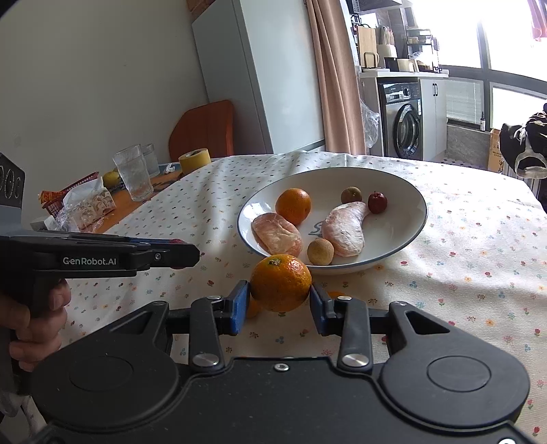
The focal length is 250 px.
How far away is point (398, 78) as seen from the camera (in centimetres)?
143.7

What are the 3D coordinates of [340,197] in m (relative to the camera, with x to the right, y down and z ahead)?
(0.077, -0.036, 0.320)

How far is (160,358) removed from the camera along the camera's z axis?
0.053 meters

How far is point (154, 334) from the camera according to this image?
0.213 ft

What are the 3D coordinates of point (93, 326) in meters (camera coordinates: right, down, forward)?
(-0.212, 0.114, 0.213)

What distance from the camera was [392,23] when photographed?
1.889 m

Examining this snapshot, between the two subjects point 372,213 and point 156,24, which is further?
point 156,24

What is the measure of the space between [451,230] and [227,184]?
0.393 m

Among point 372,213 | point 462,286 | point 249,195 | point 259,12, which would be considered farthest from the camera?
point 259,12

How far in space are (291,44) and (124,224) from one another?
1036 mm

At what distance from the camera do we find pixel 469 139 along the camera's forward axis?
192.8 cm

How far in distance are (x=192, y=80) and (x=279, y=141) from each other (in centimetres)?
69.4

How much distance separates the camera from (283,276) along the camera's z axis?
123 millimetres

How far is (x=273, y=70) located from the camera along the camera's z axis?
95.3 cm

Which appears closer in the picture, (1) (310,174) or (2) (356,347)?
(2) (356,347)

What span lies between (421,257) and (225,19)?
1.217 metres

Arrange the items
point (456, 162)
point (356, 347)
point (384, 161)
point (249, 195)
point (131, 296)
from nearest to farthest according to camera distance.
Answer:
point (356, 347)
point (131, 296)
point (249, 195)
point (384, 161)
point (456, 162)

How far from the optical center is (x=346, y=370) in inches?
2.11

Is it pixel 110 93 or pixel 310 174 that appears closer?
pixel 310 174

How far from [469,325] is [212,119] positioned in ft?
4.193

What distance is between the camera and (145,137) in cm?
119.8

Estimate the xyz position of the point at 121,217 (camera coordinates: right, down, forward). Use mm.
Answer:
(-343, -17, 473)

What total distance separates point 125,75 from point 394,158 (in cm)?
135.9
